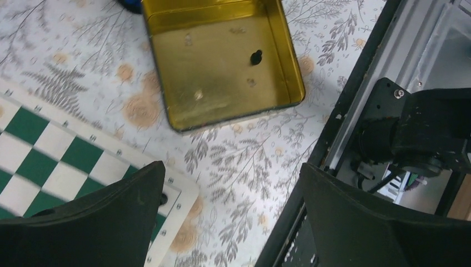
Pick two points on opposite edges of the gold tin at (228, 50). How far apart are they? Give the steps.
Real size ~ 18.0 cm
Edges: (157, 67), (290, 36)
Apparent size = sqrt((290 - 157)**2 + (67 - 36)**2) = 137 px
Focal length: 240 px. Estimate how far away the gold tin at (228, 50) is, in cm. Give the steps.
Distance = focal length * real size / apparent size = 240 * 18.0 / 137 = 31.5 cm
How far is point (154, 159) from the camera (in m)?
0.31
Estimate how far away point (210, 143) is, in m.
0.33
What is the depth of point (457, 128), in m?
0.22
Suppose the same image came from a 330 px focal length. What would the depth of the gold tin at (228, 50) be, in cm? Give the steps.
Distance = focal length * real size / apparent size = 330 * 18.0 / 137 = 43.4 cm
